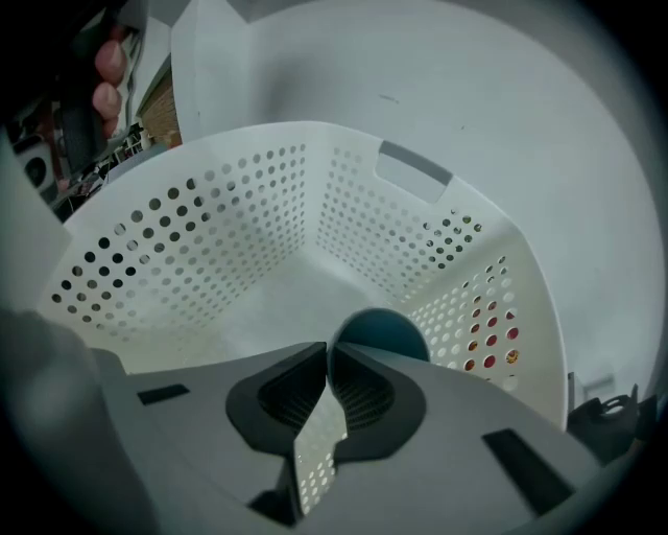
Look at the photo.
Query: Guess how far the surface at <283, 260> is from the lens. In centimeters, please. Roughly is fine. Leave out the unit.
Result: 27
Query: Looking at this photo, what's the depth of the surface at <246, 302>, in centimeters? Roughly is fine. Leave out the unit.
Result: 22
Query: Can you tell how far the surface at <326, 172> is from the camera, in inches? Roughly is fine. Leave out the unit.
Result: 8
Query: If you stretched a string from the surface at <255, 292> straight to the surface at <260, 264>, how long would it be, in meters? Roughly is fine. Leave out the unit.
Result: 0.05
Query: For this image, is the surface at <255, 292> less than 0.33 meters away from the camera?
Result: Yes
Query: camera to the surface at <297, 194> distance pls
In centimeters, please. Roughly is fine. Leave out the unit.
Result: 21
